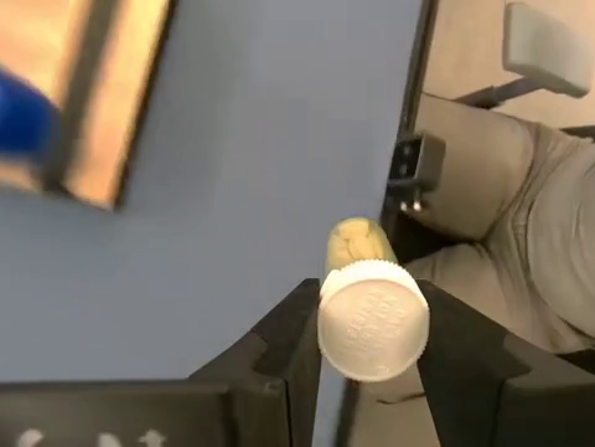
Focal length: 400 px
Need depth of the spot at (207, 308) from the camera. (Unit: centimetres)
About 33.0 centimetres.
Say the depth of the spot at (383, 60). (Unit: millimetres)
Looks like 377 millimetres.
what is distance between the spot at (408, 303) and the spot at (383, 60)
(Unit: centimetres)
About 34.5 centimetres apart.
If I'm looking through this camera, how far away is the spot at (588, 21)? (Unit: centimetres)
Maybe 173.1 centimetres.
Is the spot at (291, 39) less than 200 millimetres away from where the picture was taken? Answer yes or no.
No.
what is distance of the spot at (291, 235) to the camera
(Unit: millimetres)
352 millimetres, roughly.
